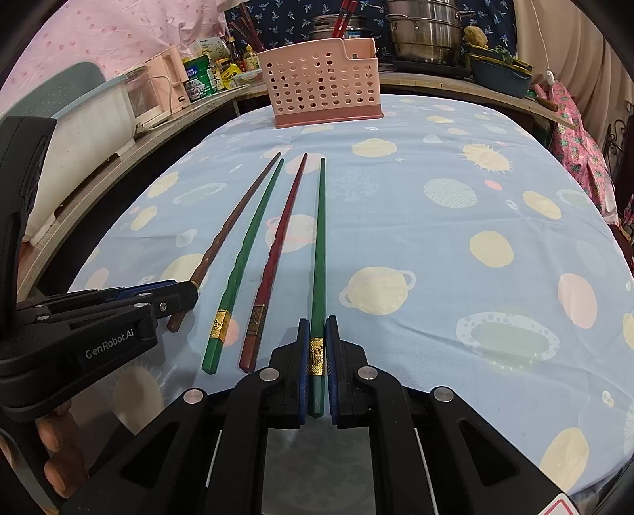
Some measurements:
Pixel [307, 334] sits 10.7 centimetres from the camera.
Pixel [378, 398] sits 6.1 centimetres from the camera.
Pixel [407, 339] sits 11.8 centimetres from the camera.
Pixel [406, 338] sits 11.8 centimetres from the camera.
Pixel [449, 164] sits 21.7 centimetres from the camera.
